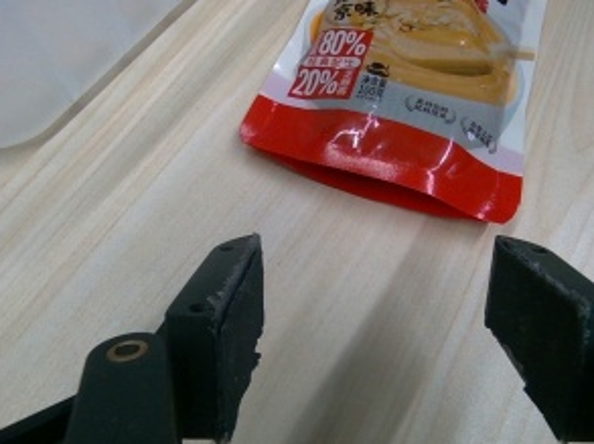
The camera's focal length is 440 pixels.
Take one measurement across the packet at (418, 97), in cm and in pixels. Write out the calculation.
True size ≈ 9.0 cm
Endpoints: (268, 78), (523, 111)
Size in the image = √((523 − 268)² + (111 − 78)²) = 257 px
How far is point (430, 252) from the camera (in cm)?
14.0
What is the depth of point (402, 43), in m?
0.145
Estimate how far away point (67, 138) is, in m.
0.145
